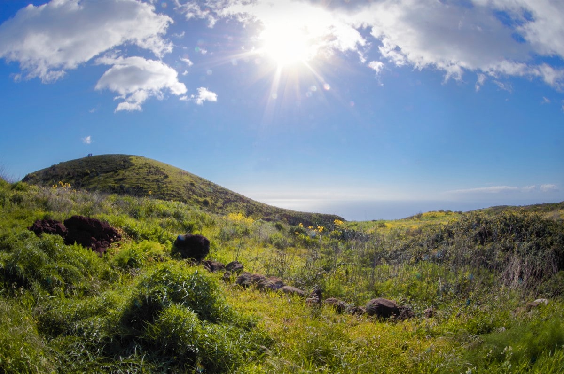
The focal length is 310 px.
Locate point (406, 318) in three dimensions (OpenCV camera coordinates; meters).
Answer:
(1.98, 2.09, 4.99)

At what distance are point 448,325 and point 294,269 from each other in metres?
3.82

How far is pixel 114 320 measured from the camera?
3.59m

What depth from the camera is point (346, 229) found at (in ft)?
44.1

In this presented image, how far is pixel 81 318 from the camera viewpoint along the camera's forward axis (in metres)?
3.68

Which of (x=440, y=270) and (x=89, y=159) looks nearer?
(x=440, y=270)

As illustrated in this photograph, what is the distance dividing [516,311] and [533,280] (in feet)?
8.36

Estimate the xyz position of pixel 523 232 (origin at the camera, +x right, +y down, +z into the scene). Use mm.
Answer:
(7358, 1394, 9570)

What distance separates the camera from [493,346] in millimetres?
3600

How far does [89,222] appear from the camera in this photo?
6723mm

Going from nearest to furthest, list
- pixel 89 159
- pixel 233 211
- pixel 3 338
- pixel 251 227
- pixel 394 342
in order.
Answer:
pixel 3 338
pixel 394 342
pixel 251 227
pixel 233 211
pixel 89 159

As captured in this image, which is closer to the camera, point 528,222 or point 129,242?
point 129,242

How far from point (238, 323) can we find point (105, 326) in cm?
148

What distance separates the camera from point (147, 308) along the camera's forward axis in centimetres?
366

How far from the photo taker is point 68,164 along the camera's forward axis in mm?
47156

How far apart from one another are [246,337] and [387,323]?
7.39ft

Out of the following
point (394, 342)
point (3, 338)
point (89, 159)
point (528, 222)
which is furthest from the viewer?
point (89, 159)

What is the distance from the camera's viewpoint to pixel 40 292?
4.28 metres

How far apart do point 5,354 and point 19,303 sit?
126 cm

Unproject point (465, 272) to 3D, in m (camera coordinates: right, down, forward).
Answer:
(4.33, 2.02, 7.44)

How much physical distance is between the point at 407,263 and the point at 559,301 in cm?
342

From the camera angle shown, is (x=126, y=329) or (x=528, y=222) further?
(x=528, y=222)

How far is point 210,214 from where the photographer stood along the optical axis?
1734 cm
